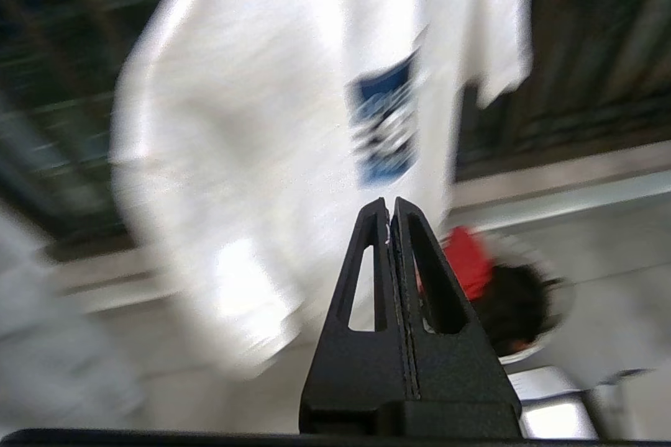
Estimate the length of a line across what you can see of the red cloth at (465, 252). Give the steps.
Physical span ≈ 17.9 cm
Edges: (453, 229), (484, 289)
Span in pixels = √((484 - 453)² + (289 - 229)²) = 68 px
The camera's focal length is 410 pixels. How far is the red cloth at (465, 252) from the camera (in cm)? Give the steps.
Depth = focal length · physical span / span in pixels = 410 · 17.9 / 68 = 107.9 cm
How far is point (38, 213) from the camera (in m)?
1.24
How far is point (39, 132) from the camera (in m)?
0.99
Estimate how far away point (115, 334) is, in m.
1.43
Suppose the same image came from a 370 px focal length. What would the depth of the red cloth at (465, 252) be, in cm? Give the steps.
Depth = focal length · physical span / span in pixels = 370 · 17.9 / 68 = 97.4 cm
